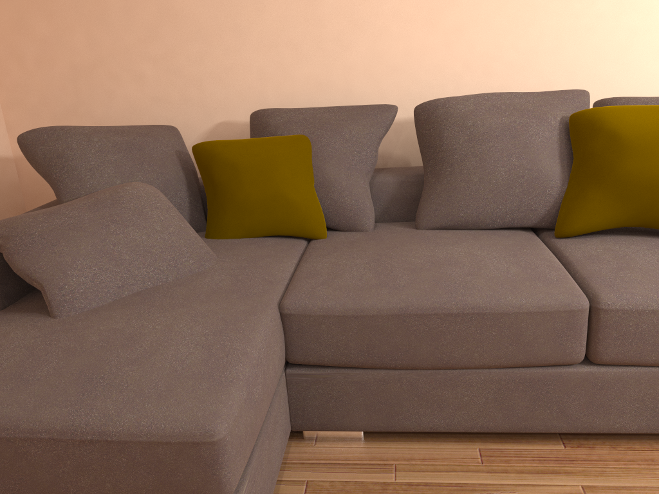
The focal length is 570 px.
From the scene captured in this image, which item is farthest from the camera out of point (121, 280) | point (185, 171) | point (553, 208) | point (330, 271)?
point (185, 171)

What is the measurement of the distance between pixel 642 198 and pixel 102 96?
275cm

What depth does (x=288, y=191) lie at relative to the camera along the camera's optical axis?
2.51 meters

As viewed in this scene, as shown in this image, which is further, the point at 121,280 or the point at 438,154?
the point at 438,154

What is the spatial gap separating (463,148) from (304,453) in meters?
1.40

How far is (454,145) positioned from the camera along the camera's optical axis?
2.48 metres

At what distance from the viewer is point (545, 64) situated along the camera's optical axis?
9.52 feet

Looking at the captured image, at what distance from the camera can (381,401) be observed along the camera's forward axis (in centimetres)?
196

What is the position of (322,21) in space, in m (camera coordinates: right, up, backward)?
(-0.04, 1.17, -2.95)

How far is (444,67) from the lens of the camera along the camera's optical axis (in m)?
2.96

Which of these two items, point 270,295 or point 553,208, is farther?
point 553,208

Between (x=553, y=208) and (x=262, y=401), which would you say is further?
(x=553, y=208)

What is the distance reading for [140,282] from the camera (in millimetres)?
1986

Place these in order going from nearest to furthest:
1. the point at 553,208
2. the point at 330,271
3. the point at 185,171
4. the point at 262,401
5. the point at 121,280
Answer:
the point at 262,401 → the point at 121,280 → the point at 330,271 → the point at 553,208 → the point at 185,171

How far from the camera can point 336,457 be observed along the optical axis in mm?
1974

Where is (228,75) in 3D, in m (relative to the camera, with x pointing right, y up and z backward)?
(-0.55, 0.93, -3.09)

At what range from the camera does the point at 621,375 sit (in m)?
1.83

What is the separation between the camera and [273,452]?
5.76ft

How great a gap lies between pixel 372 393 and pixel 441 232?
831 millimetres

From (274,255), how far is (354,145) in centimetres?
69

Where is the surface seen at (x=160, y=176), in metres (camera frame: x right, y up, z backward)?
(-0.77, 0.32, -2.59)

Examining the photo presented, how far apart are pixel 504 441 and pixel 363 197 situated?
118cm

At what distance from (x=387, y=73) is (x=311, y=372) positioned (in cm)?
174
